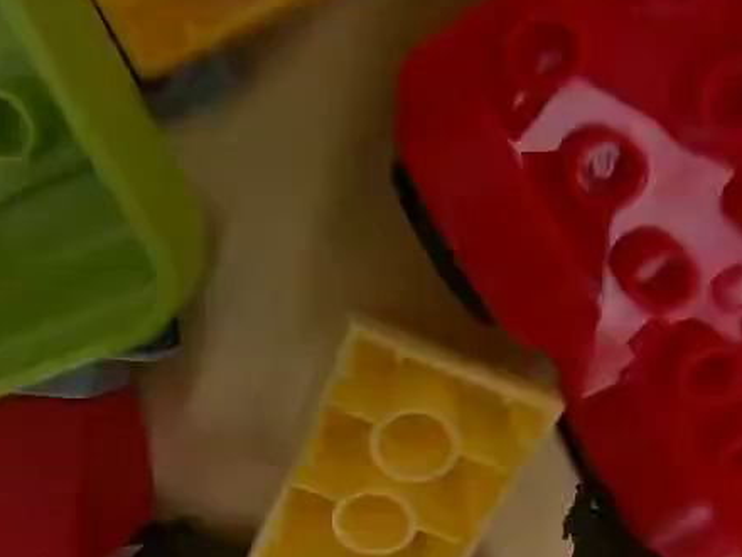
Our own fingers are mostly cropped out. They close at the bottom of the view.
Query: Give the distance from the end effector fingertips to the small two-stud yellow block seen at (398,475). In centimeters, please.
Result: 1.4 centimeters
